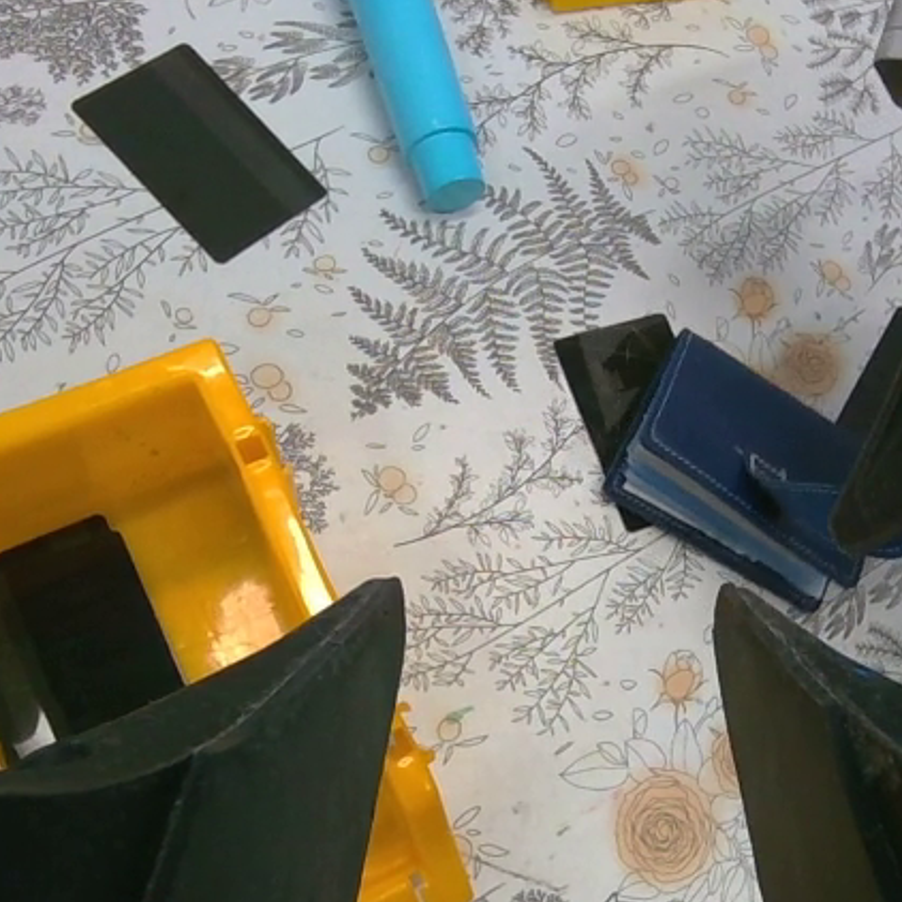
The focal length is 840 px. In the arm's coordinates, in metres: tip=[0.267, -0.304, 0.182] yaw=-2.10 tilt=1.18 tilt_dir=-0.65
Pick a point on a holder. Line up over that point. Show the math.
Holder: at (744, 462)
Where the gripper would land: (435, 676)
Gap right in the picture: about 0.109 m
Gap up in the picture: about 0.079 m
Picture right, in the arm's axes = (cos(yaw), sin(yaw)) = (cos(-2.10), sin(-2.10)) = (-0.505, -0.863)
Picture up, in the arm's axes = (-sin(yaw), cos(yaw)) = (0.863, -0.505)
Move = gap right * picture right + gap up * picture up = 0.109 * (-0.505, -0.863) + 0.079 * (0.863, -0.505) = (0.013, -0.134) m
New position = tip + move = (0.267, -0.304) + (0.013, -0.134) = (0.280, -0.438) m
Distance to move = sqrt(0.013^2 + (-0.134)^2) = 0.135 m
Lined up before moving (within 0.02 m)? 0.135 >= 0.02, so no
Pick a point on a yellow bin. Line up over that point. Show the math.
Yellow bin: at (133, 441)
Where the gripper would land: (435, 676)
Gap right in the picture: about -0.098 m
Gap up in the picture: about 0.060 m
Picture right, in the arm's axes = (cos(yaw), sin(yaw)) = (cos(-2.10), sin(-2.10)) = (-0.505, -0.863)
Picture up, in the arm's axes = (-sin(yaw), cos(yaw)) = (0.863, -0.505)
Move = gap right * picture right + gap up * picture up = -0.098 * (-0.505, -0.863) + 0.060 * (0.863, -0.505) = (0.101, 0.054) m
New position = tip + move = (0.267, -0.304) + (0.101, 0.054) = (0.368, -0.250) m
Distance to move = sqrt(0.101^2 + 0.054^2) = 0.115 m
Lined up before moving (within 0.02 m)? 0.115 >= 0.02, so no
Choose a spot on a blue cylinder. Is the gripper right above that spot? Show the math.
Blue cylinder: at (413, 88)
Where the gripper would land: (435, 676)
Gap right in the picture: about -0.023 m
Gap up in the picture: about 0.220 m
Picture right, in the arm's axes = (cos(yaw), sin(yaw)) = (cos(-2.10), sin(-2.10)) = (-0.505, -0.863)
Picture up, in the arm's axes = (-sin(yaw), cos(yaw)) = (0.863, -0.505)
Move = gap right * picture right + gap up * picture up = -0.023 * (-0.505, -0.863) + 0.220 * (0.863, -0.505) = (0.201, -0.091) m
New position = tip + move = (0.267, -0.304) + (0.201, -0.091) = (0.468, -0.395) m
Distance to move = sqrt(0.201^2 + (-0.091)^2) = 0.221 m
Lined up (within 0.02 m)? 0.221 >= 0.02, so no
